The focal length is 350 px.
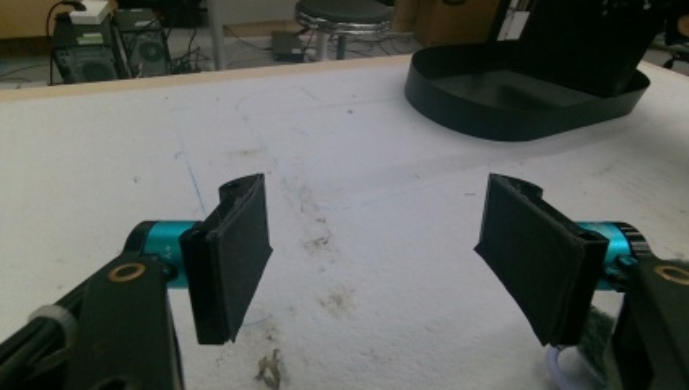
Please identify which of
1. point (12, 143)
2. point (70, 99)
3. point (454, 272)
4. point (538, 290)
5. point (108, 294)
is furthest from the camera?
point (70, 99)

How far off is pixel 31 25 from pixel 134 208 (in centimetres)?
228.8

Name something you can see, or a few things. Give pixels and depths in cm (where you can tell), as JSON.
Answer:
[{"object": "dark wallet", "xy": [567, 44], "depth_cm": 37.9}, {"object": "plush toy", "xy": [580, 350]}]

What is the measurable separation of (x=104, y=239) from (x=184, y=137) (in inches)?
4.13

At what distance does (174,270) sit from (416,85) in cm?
29.5

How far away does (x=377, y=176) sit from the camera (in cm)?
25.1

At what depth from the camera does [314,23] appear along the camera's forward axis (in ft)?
3.439

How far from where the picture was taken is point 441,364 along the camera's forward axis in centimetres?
15.2

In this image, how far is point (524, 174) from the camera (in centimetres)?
27.1

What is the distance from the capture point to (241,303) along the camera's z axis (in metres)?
0.085

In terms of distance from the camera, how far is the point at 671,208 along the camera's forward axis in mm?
256

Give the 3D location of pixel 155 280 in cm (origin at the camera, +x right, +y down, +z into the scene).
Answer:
(-3.5, 1.6, 6.5)

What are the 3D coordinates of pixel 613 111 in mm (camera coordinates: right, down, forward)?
(274, -86, 357)

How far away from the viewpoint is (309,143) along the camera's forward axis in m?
0.275

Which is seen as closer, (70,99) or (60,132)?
(60,132)

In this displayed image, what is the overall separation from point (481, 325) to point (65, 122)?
1.038 feet

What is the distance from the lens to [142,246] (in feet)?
0.259

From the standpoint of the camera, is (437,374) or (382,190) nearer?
(437,374)
